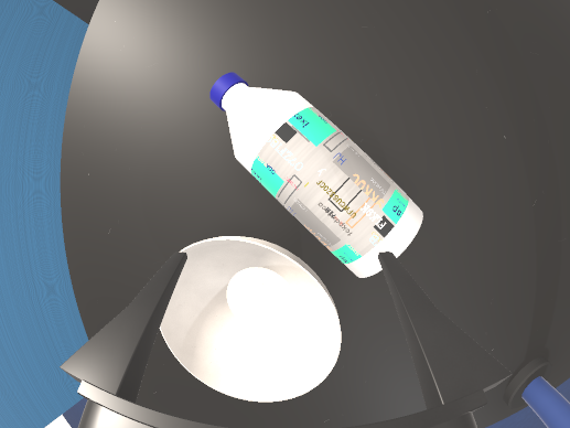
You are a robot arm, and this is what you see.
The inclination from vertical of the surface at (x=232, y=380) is 13 degrees.
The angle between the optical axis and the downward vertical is 10 degrees.
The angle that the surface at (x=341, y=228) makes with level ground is 27 degrees.
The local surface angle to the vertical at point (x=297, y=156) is 86 degrees.
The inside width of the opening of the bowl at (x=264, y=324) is 5 inches.
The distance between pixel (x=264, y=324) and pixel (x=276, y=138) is 7 inches.
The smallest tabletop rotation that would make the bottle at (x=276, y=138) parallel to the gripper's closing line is 44 degrees.
